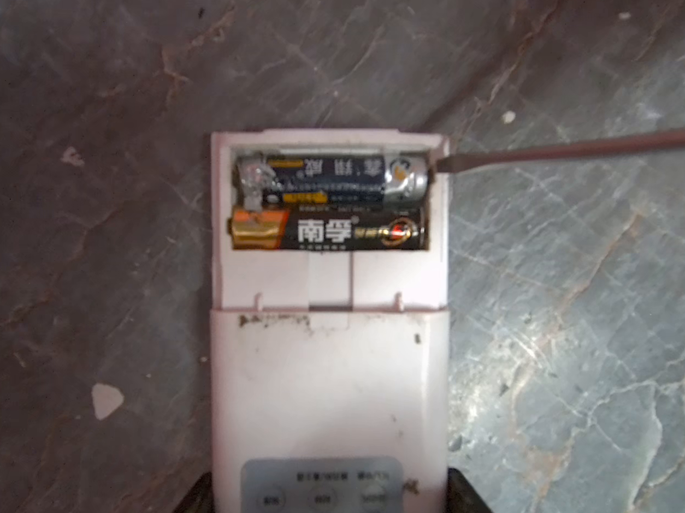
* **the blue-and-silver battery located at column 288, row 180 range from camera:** 8.3 cm
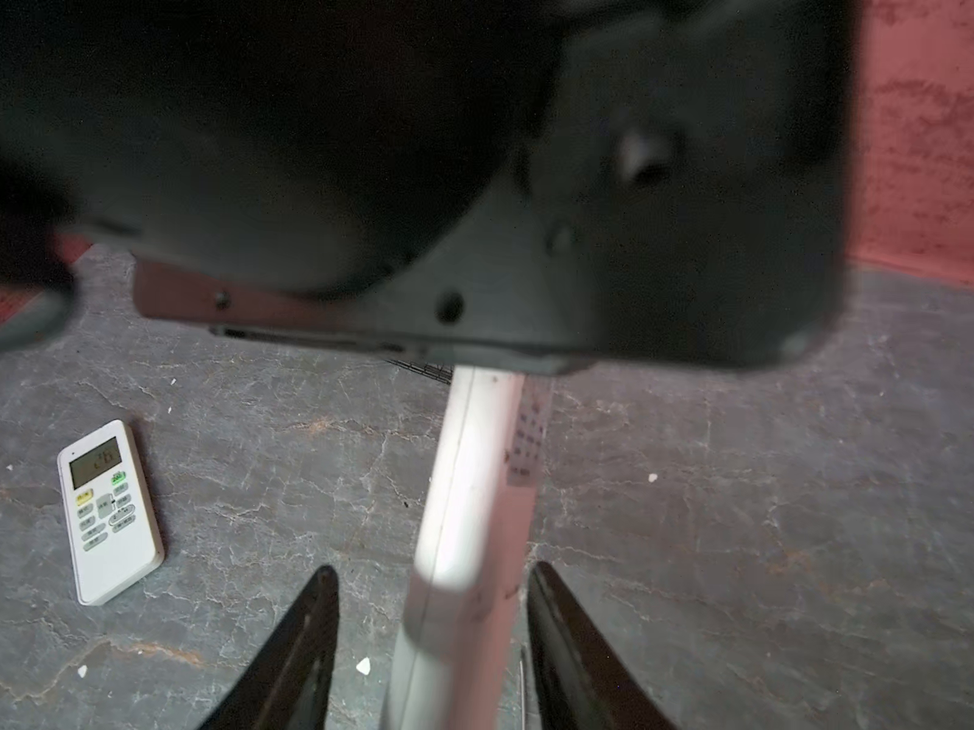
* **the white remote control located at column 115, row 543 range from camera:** 30.3 cm
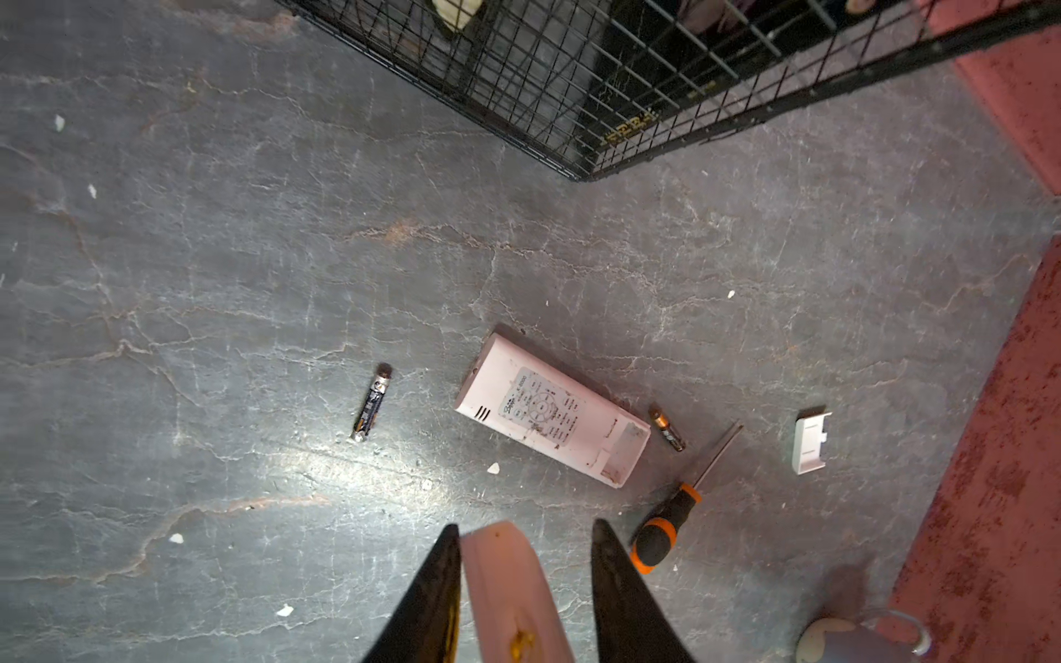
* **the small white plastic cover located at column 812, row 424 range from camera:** 38.0 cm
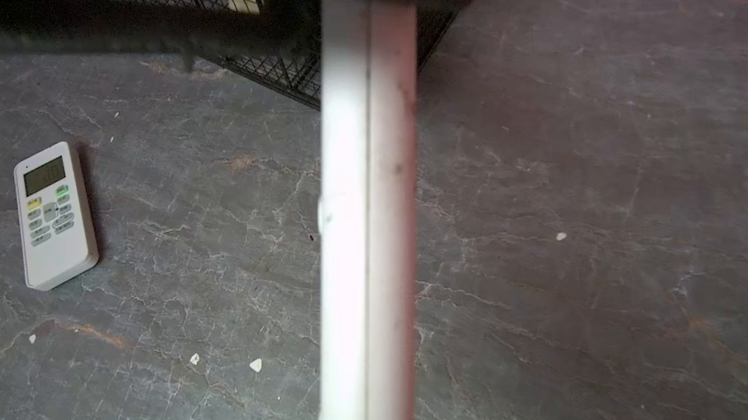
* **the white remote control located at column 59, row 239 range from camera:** 30.4 cm
